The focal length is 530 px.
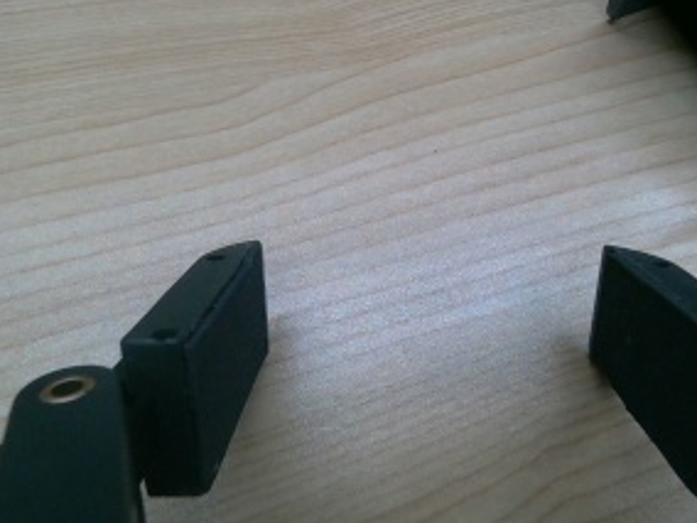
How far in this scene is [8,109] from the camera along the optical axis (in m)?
0.14

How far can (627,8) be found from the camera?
149mm

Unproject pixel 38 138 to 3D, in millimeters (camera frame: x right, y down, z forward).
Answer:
(-76, -30, 134)

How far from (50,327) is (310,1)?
0.11 meters

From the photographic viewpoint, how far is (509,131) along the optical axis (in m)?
0.13

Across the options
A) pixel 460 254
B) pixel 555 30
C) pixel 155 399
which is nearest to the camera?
pixel 155 399

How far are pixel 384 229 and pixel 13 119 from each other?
0.323ft

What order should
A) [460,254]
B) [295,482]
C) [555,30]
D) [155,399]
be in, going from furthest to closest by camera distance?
[555,30] → [460,254] → [295,482] → [155,399]

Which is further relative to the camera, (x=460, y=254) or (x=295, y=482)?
(x=460, y=254)

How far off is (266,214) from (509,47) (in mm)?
86

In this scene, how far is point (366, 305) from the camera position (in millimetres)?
111

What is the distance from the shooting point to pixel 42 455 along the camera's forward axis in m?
0.06

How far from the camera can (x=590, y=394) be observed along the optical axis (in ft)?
0.33

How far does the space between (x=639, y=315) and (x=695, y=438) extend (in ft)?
0.06

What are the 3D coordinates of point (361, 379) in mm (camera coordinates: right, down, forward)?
(3, 23, 103)

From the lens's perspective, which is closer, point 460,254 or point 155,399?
point 155,399

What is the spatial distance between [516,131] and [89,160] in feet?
0.35

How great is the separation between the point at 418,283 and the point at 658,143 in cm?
7.5

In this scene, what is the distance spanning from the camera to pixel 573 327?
0.351ft

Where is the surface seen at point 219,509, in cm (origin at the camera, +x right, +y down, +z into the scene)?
(-2.2, 4.2, 9.3)

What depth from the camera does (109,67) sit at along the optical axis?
146 mm

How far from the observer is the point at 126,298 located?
0.11 m

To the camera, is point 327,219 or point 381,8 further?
point 381,8
